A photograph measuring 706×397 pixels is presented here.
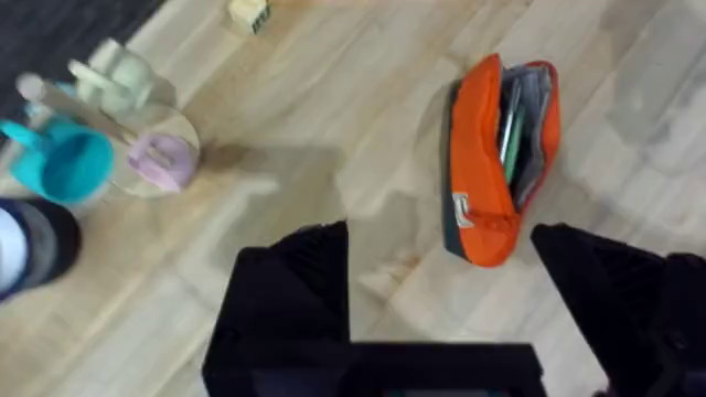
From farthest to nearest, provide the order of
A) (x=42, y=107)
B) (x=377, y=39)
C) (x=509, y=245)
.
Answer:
(x=377, y=39), (x=509, y=245), (x=42, y=107)

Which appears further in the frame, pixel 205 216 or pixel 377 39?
pixel 377 39

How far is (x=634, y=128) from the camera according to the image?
1.699 ft

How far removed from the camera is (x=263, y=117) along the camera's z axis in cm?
45.0

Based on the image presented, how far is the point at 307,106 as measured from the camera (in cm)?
45.8

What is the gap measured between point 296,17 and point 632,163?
45.9cm

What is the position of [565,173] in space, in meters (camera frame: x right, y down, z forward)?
(0.270, -0.036, 0.503)

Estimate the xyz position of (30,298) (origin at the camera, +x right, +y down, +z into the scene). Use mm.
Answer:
(-329, 99, 413)

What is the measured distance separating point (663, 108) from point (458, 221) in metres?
0.33

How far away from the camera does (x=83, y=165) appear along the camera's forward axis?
0.30m

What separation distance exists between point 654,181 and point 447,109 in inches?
11.61

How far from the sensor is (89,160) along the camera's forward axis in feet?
0.98

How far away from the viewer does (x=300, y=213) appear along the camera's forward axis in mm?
455

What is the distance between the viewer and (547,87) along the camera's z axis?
415mm

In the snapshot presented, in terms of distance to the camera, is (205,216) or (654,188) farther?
(654,188)

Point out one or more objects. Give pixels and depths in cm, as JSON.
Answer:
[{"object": "pens", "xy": [510, 118], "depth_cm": 44.4}, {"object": "gaping bag", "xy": [484, 165], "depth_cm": 40.4}]

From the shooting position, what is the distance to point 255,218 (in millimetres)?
448

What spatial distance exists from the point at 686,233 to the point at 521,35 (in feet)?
1.12
